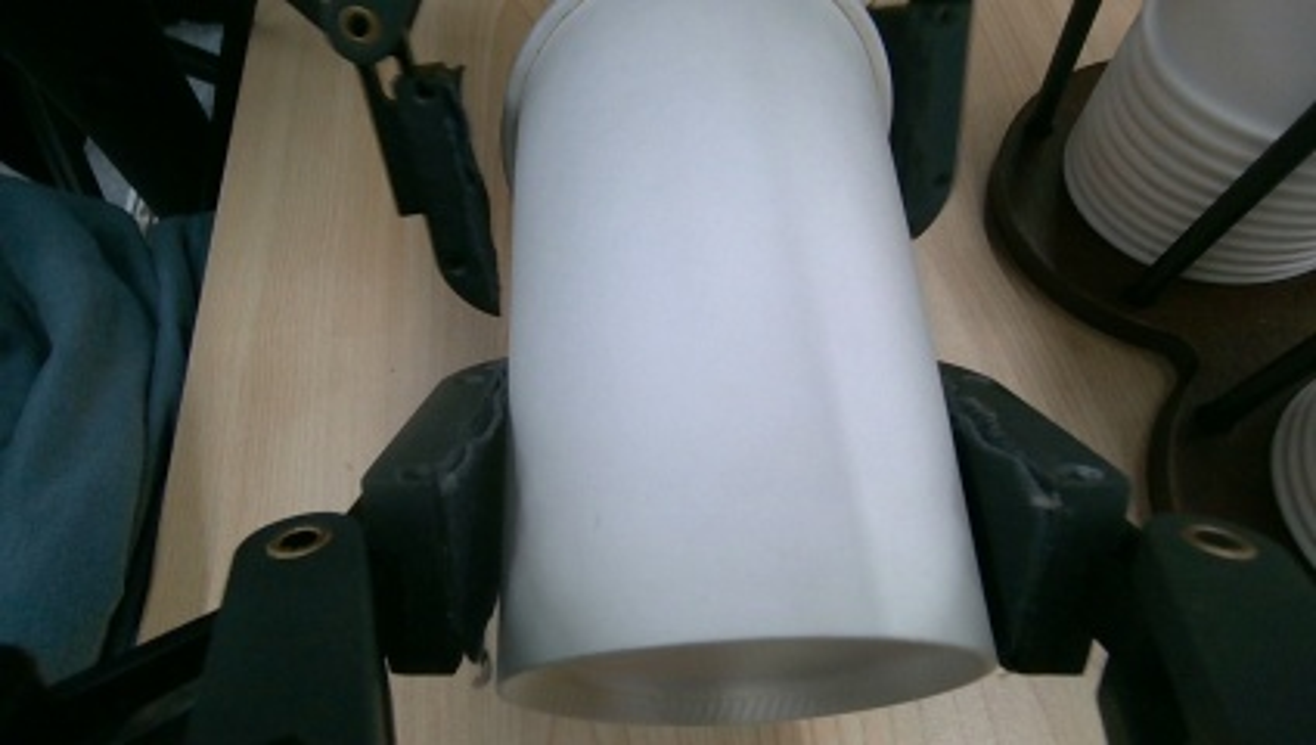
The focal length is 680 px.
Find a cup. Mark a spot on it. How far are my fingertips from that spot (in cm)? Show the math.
Where the fingertips would meet: pixel (709, 411), depth ≈ 11.2 cm
Cup: pixel (730, 389), depth ≈ 6.6 cm
Forward = object depth − fingertip depth = 6.6 − 11.2 = -4.6 cm
Right of the fingertips ≈ -0.2 cm
Down from the fingertips ≈ -0.5 cm
Total distance = √(forward² + right² + down²) = √((-4.6)² + (-0.2)² + (-0.5)²) = 4.6 cm
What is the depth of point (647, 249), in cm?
7.3
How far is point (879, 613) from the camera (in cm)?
6.0
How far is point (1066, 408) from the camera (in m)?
0.186
